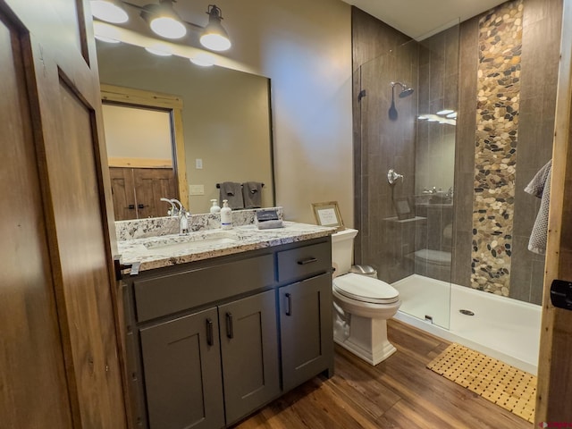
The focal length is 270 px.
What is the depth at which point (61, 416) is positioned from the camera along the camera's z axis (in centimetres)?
35

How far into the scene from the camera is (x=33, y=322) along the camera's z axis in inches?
12.0

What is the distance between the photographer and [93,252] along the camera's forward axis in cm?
57

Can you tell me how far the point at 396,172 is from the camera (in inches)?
107

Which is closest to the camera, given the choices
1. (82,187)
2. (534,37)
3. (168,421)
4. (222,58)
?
(82,187)

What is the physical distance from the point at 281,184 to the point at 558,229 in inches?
60.7

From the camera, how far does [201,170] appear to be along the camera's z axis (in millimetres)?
1693

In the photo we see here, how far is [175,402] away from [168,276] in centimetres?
54

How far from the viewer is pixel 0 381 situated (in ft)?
0.78

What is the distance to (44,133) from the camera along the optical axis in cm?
35

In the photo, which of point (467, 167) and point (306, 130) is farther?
point (467, 167)

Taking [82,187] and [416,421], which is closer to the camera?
[82,187]

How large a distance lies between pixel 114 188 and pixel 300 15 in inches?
71.0

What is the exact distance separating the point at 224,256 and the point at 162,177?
0.72 m

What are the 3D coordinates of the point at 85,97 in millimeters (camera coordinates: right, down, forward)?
(-456, -265, 603)

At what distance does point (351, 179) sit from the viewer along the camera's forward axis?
96.7 inches

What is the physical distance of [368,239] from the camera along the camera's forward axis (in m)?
2.59

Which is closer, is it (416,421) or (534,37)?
(416,421)

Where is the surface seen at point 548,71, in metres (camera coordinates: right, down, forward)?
(2.02, -1.11, 2.05)

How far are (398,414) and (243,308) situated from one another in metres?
0.99

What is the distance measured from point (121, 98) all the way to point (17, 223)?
142cm

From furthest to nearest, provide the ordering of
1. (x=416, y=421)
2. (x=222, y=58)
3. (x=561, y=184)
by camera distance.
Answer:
(x=222, y=58) > (x=416, y=421) > (x=561, y=184)

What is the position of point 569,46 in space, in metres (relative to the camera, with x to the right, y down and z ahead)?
(0.74, -0.44, 0.69)
